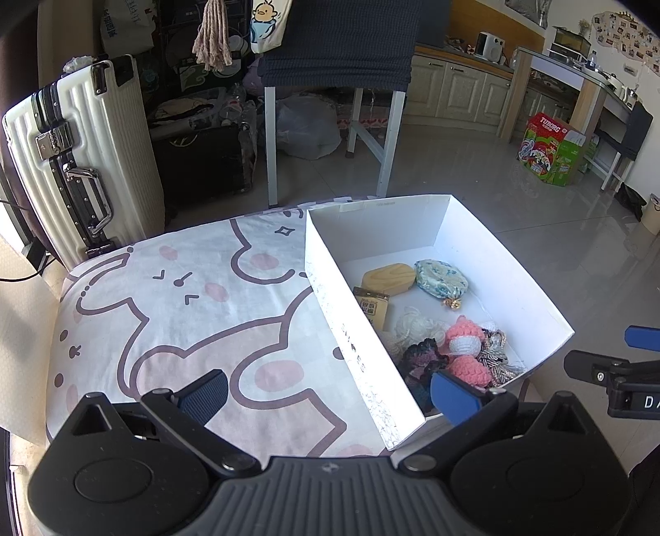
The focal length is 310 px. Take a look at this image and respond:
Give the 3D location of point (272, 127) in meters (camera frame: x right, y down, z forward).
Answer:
(-0.144, -0.440, 0.686)

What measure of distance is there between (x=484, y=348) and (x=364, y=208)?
10.65 inches

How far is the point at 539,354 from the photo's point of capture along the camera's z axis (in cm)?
37.0

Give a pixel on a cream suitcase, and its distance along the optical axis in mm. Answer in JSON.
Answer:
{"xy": [83, 161], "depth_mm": 369}

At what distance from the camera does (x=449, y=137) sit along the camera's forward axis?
1480 mm

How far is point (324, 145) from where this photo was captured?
1.108 metres

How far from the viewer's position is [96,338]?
0.387m

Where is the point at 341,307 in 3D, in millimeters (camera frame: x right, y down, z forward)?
(14, 9, 357)

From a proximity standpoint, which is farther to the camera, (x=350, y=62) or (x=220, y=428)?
(x=350, y=62)

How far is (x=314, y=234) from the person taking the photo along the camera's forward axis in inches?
15.52

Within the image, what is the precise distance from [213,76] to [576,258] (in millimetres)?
1618

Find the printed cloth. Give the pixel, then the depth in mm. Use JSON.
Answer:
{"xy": [173, 305], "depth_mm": 435}

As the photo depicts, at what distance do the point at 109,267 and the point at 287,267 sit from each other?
35.0 centimetres

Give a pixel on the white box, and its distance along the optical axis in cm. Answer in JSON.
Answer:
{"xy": [355, 330], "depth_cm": 32.9}

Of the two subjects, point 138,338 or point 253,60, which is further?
point 253,60

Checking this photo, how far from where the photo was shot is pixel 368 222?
0.468 meters

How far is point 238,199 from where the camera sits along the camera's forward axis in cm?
91.5

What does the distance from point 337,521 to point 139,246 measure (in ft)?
1.979

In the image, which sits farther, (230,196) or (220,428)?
(230,196)

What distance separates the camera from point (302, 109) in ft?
3.355
